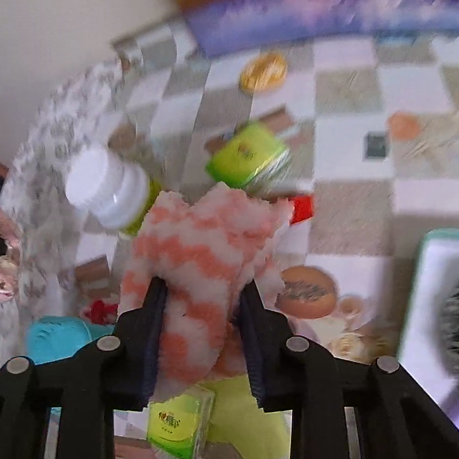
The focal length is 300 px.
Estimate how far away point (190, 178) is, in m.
0.300
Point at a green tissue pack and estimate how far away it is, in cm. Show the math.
Location: (247, 156)
Edges: (228, 140), (271, 183)
Apparent span = sqrt((271 - 228)**2 + (183 - 140)**2) = 61 px
Physical span ~ 5.3 cm
Depth = focal length * physical span / apparent span = 300 * 5.3 / 61 = 26.1 cm
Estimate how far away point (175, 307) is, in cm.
10.3
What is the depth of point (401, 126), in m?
0.207
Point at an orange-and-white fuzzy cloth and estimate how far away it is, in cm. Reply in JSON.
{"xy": [198, 252], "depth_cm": 10.9}
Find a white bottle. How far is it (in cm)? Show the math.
Location: (114, 192)
Edges: (92, 215), (123, 159)
Apparent span = sqrt((123 - 92)**2 + (215 - 159)**2) = 64 px
Physical span ~ 5.0 cm
Depth = focal length * physical span / apparent span = 300 * 5.0 / 64 = 23.4 cm
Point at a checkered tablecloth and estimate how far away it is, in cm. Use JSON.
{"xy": [352, 125], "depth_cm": 23.1}
